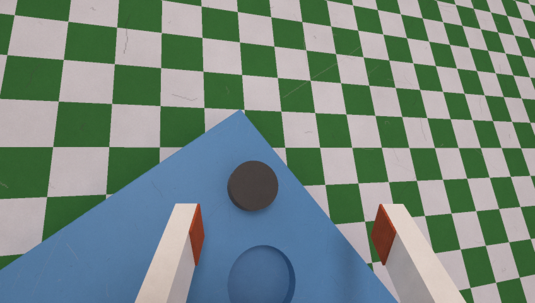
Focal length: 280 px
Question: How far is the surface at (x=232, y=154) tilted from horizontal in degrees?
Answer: about 0 deg

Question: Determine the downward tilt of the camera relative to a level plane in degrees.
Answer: about 66 deg

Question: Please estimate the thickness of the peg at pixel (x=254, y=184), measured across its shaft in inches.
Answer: about 1 inch

